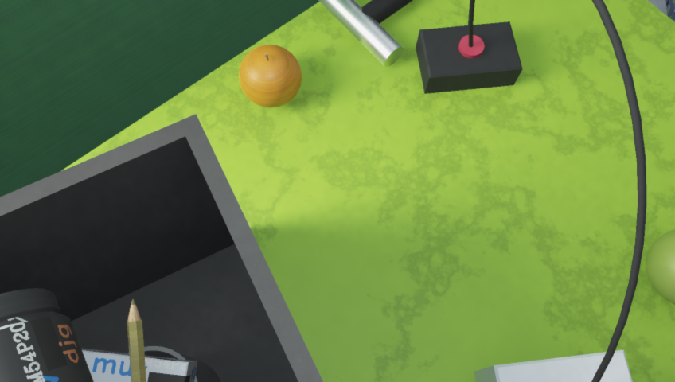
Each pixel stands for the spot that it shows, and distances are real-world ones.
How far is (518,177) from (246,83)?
0.280m

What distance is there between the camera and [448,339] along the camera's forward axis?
1.666 feet

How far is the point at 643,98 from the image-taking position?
597 mm

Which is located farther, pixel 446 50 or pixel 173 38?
pixel 173 38

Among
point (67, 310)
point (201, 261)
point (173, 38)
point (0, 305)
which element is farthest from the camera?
point (173, 38)

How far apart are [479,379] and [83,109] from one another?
65.6cm

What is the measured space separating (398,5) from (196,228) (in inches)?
12.95

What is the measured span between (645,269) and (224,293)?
1.269ft

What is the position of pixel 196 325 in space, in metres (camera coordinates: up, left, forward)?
(-0.118, 0.124, 0.508)

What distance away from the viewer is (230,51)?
95.8 centimetres

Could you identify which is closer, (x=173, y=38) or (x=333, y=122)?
(x=333, y=122)

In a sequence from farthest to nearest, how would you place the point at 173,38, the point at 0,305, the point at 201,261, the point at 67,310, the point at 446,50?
the point at 173,38, the point at 446,50, the point at 201,261, the point at 67,310, the point at 0,305

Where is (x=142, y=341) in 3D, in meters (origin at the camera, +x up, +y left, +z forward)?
(-0.092, 0.119, 0.352)

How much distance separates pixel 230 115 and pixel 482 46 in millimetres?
262

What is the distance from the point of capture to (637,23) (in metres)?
0.631

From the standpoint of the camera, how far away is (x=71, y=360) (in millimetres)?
319

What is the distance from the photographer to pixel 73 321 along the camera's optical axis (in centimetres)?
50.8

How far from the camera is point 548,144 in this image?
57.7 centimetres

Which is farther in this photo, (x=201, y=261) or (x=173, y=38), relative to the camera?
(x=173, y=38)

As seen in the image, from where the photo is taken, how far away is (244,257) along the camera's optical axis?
30.8 centimetres

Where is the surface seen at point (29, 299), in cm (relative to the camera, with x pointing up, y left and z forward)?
(-6.0, 17.0, 31.9)

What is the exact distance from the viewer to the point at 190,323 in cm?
50.8

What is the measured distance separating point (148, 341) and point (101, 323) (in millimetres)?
46
